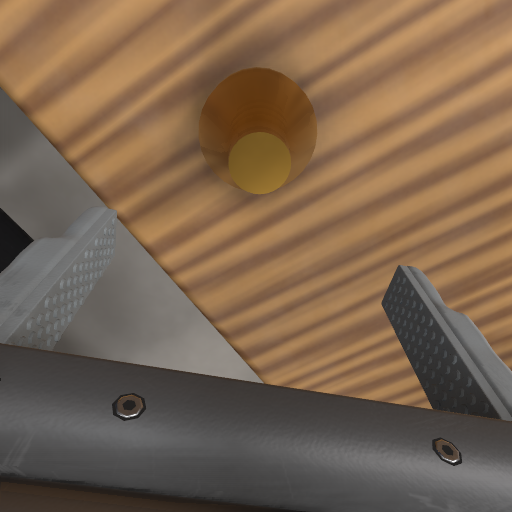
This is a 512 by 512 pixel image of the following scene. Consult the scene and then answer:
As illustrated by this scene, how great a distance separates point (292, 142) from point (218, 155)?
5.2 cm

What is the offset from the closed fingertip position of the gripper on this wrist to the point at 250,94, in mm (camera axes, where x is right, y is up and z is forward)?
(-4, 108, 99)

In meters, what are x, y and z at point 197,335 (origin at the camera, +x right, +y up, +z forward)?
(-0.232, -0.315, 1.518)

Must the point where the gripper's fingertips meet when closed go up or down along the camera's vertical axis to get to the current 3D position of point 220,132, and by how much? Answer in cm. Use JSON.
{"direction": "up", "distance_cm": 8.3}

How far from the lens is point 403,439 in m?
0.062

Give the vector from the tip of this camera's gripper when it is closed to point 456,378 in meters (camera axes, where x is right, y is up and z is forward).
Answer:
(0.055, -0.033, -0.046)

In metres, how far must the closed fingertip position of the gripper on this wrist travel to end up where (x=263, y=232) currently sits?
0.211

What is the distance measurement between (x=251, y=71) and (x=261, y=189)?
0.098 metres

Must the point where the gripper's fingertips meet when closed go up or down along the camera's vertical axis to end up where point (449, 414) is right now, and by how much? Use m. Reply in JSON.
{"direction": "down", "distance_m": 0.027}

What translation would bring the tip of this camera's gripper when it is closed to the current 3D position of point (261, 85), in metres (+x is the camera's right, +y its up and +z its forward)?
(0.003, 0.116, 0.105)

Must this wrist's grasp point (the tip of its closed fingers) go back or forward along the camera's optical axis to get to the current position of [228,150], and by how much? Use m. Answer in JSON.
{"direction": "forward", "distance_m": 0.080}

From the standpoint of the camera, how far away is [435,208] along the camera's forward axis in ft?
1.156

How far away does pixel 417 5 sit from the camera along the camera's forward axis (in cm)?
27.6

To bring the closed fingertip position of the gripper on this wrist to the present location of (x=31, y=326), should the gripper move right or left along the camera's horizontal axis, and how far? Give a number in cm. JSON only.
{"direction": "left", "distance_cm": 5.2}

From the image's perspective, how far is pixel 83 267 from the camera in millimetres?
115

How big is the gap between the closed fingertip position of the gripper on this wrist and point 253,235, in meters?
0.212

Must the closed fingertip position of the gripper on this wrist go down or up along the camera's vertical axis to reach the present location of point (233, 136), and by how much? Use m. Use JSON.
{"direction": "up", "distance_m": 0.074}

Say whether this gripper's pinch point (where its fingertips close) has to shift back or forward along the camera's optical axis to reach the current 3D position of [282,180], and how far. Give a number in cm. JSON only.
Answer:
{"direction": "forward", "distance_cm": 7.2}

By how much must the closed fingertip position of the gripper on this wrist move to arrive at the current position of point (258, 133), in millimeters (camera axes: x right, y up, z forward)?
(1, 69, 59)

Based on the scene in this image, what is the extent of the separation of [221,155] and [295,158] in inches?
1.98
